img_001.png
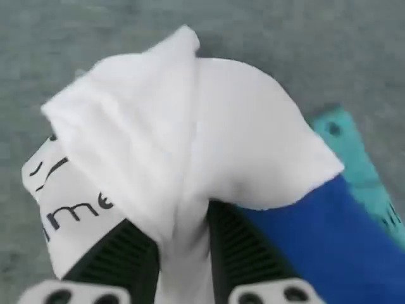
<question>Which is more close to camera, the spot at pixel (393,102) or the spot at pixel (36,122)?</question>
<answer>Comparing the spot at pixel (393,102) with the spot at pixel (36,122), the nearer to the camera is the spot at pixel (36,122).</answer>
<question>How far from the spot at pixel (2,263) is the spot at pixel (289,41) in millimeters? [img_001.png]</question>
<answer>Measured in 3D, the distance from the spot at pixel (289,41) to the spot at pixel (2,263) is 287 millimeters.</answer>
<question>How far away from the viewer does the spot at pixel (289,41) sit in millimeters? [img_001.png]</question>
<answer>The camera sees the spot at pixel (289,41) at a depth of 262 millimeters.</answer>
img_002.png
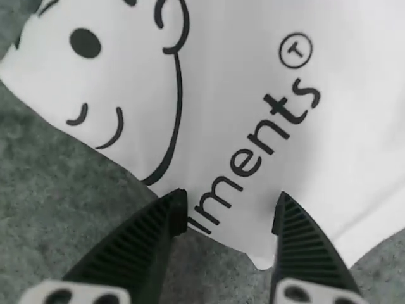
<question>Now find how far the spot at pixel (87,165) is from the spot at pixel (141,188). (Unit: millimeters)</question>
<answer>Going straight from the spot at pixel (141,188) to the spot at pixel (87,165) covers 35 millimeters.</answer>
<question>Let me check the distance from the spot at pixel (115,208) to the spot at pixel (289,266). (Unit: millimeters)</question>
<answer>The segment joining the spot at pixel (115,208) and the spot at pixel (289,266) has a length of 121 millimeters.</answer>
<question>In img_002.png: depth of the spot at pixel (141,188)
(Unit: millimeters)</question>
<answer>The depth at the spot at pixel (141,188) is 174 millimeters.</answer>
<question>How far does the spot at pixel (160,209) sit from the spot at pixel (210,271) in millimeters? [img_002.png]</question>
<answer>As the crow flies, the spot at pixel (210,271) to the spot at pixel (160,209) is 94 millimeters.</answer>
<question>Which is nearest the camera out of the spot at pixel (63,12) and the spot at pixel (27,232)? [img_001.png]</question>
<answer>The nearer to the camera, of the spot at pixel (63,12) and the spot at pixel (27,232), is the spot at pixel (27,232).</answer>
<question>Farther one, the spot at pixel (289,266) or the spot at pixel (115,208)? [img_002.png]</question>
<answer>Depth comparison of the spot at pixel (289,266) and the spot at pixel (115,208): the farther is the spot at pixel (115,208).</answer>
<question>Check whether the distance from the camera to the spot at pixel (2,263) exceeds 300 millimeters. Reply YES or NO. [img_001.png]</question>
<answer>NO</answer>
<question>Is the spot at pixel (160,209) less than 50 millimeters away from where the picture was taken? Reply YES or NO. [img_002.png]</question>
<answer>NO</answer>
